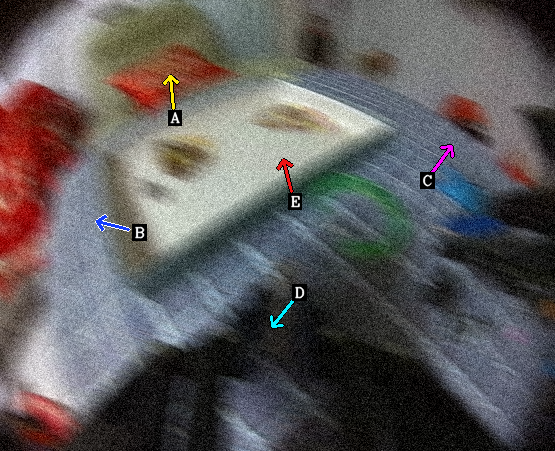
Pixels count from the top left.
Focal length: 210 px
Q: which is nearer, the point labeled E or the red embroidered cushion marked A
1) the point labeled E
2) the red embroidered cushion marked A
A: 1
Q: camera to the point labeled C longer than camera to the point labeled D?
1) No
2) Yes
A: 2
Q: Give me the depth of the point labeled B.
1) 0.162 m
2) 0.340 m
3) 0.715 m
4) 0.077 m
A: 1
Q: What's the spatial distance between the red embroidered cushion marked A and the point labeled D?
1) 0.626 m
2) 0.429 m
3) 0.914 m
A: 3
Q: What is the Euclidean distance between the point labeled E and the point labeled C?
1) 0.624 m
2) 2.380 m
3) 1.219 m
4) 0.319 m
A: 4
